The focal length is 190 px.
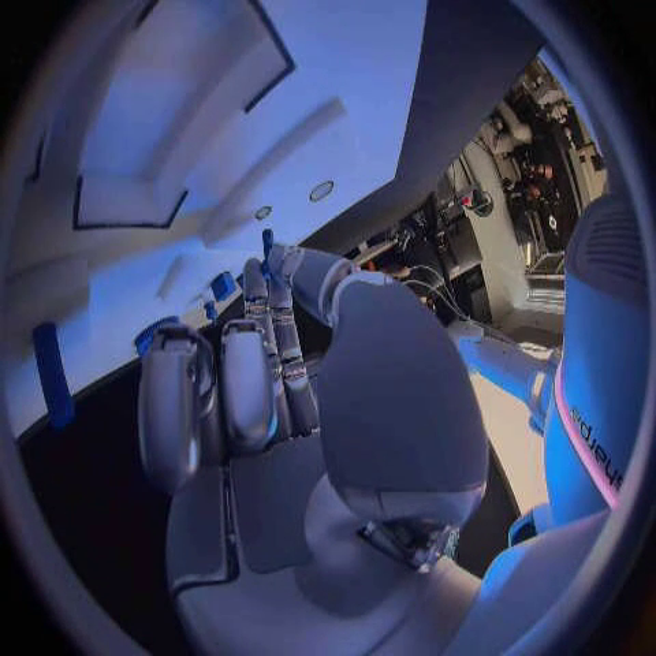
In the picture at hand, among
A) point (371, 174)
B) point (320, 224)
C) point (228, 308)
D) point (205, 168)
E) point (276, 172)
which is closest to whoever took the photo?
point (205, 168)

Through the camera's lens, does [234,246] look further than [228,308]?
No

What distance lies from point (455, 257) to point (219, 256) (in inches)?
57.08

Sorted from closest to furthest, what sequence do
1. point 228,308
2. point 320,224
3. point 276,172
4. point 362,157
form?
point 276,172
point 362,157
point 320,224
point 228,308

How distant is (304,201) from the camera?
0.469ft

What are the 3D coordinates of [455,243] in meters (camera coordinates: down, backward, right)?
(-0.482, -1.088, 0.958)

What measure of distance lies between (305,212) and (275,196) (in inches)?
2.22

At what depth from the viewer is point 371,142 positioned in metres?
0.113

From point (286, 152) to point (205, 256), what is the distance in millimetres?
91

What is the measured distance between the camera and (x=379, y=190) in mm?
221

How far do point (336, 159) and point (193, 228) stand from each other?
0.105 m

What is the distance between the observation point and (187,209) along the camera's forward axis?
7.6 cm

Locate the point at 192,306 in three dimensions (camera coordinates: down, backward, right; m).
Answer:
(-0.020, -0.196, -0.166)

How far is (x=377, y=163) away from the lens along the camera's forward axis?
14.8 centimetres

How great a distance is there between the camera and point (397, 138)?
0.393 feet

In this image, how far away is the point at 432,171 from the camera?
0.775 feet

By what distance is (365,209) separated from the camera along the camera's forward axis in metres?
0.274

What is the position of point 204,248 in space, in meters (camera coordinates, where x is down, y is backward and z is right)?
(-0.047, -0.116, -0.090)

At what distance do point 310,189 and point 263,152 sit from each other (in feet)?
0.207

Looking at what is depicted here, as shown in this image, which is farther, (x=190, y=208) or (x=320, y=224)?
(x=320, y=224)

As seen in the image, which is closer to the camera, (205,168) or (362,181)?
(205,168)

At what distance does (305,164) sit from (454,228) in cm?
149.3

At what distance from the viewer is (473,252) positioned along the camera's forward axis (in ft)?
3.414
